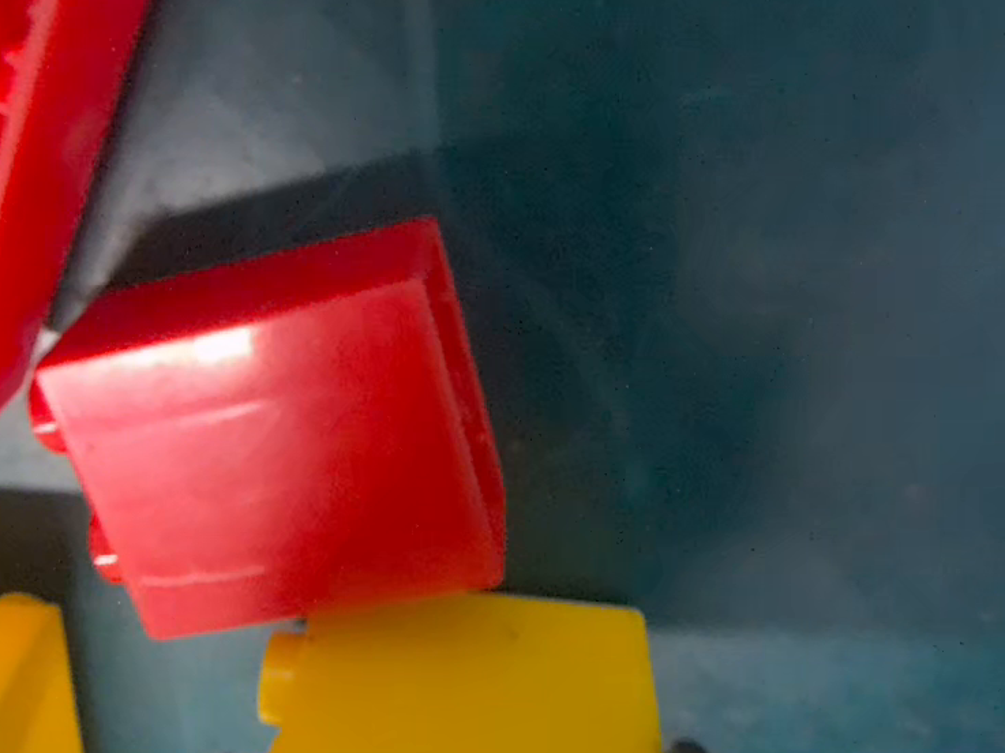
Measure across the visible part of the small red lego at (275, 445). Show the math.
Physical span ≈ 4.1 cm
Edges: (83, 490), (483, 397)
Apparent span = √((483 − 83)² + (490 − 397)²) = 411 px
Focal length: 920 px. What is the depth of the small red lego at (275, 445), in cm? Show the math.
Distance from the camera = focal length × physical span / apparent span = 920 × 4.1 / 411 = 9.2 cm
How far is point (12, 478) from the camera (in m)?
0.111
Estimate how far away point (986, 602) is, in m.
0.107
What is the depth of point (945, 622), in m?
0.108
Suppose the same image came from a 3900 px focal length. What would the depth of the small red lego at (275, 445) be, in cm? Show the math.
Distance from the camera = focal length × physical span / apparent span = 3900 × 4.1 / 411 = 38.9 cm
